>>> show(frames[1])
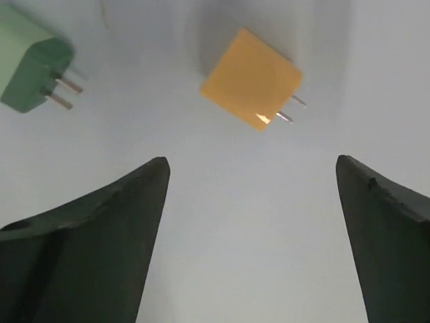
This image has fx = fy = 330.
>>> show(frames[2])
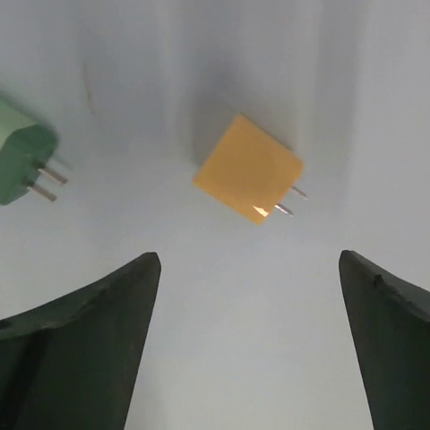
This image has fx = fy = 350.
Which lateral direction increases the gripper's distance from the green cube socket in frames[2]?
right

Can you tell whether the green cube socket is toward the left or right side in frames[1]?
left

